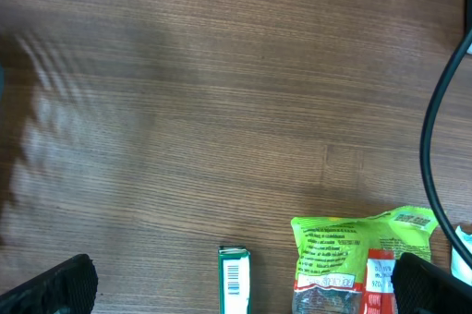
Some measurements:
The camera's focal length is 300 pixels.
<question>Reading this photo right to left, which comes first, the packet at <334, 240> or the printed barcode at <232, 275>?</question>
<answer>the packet</answer>
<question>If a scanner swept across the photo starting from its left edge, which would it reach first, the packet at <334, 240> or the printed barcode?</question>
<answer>the printed barcode</answer>
